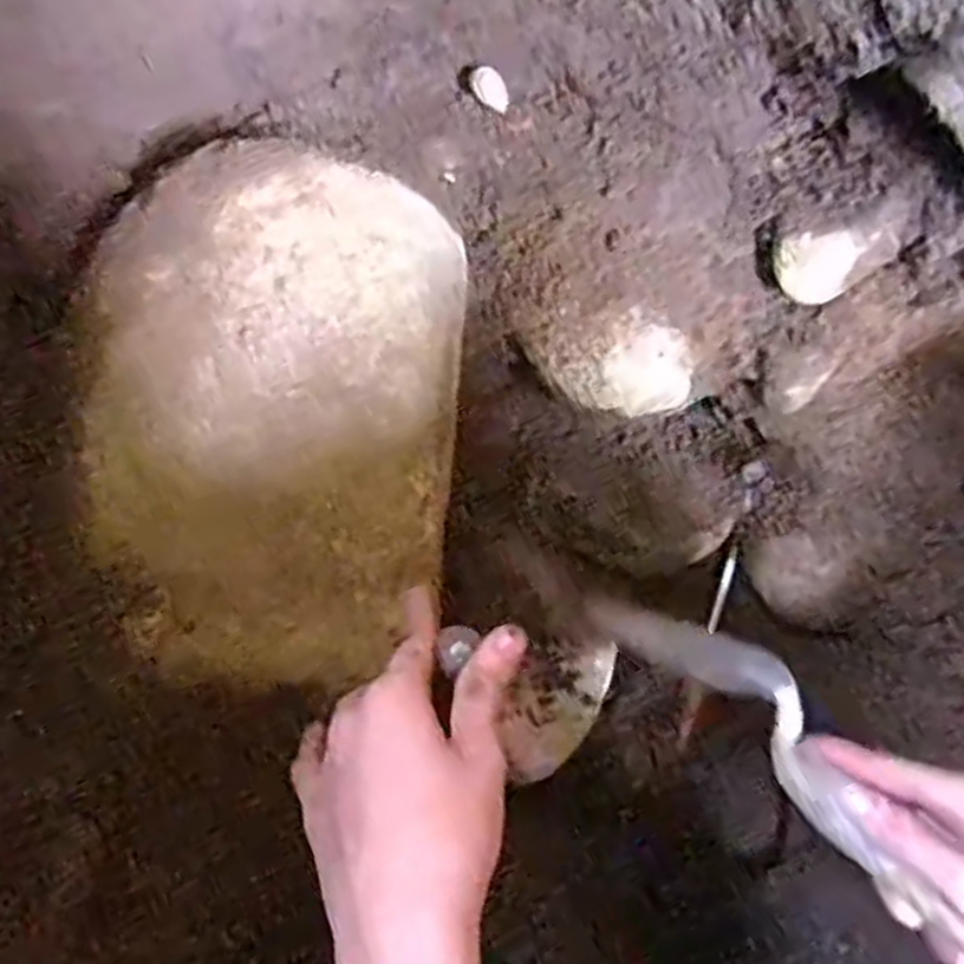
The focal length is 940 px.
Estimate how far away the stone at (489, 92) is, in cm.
61.5
